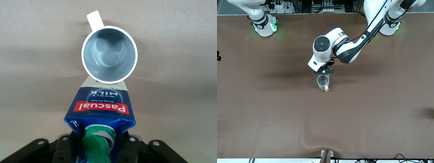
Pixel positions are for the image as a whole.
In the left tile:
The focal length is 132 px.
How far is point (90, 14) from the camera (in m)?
0.182
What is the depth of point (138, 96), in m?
0.315
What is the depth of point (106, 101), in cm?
15.1
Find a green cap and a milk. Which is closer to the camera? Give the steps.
Green cap: pixel (97, 146), depth ≈ 11.2 cm
Milk: pixel (102, 110), depth ≈ 13.4 cm
Comparison: 11.2 < 13.4
Closer to the camera: green cap
